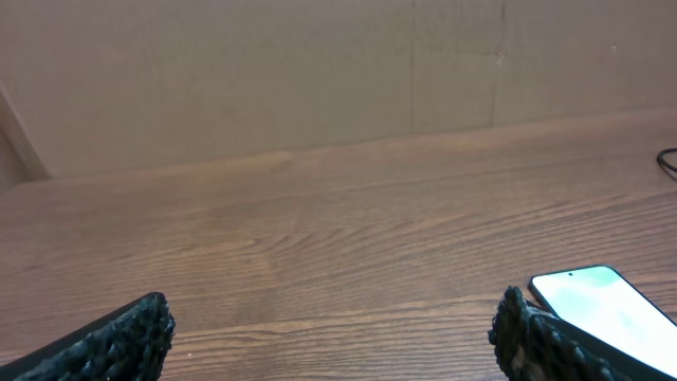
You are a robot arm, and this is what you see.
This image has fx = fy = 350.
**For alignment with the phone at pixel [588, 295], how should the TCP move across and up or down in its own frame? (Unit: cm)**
You'd move 20.4 cm right and 12.6 cm down.

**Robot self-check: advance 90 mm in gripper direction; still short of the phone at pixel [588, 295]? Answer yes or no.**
Yes

